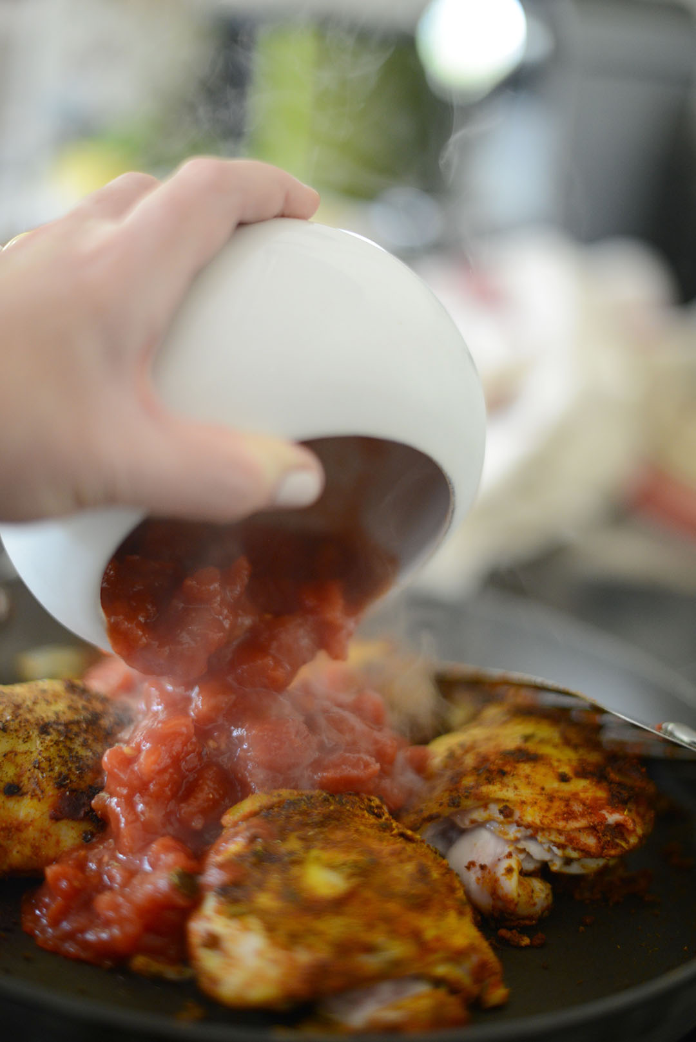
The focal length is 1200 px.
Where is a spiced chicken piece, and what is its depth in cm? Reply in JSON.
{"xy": [338, 918], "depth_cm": 35.0}
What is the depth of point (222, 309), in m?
0.352
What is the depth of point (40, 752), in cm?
41.6
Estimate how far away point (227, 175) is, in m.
0.366
